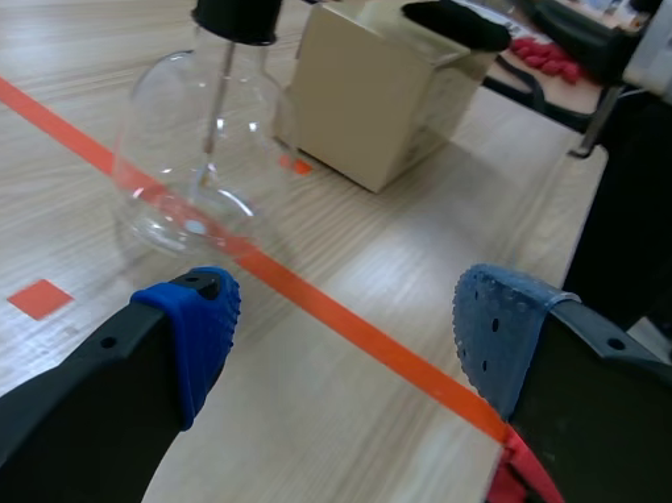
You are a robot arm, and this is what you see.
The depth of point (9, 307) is 8.6 inches.
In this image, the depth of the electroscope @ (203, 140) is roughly 9.4 inches.
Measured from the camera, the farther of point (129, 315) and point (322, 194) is point (322, 194).
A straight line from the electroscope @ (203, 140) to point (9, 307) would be 4.5 inches long.
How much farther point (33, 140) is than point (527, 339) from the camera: 8.2 inches.
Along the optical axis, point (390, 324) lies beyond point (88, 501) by 8.2 inches.
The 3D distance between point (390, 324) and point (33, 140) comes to 9.7 inches.
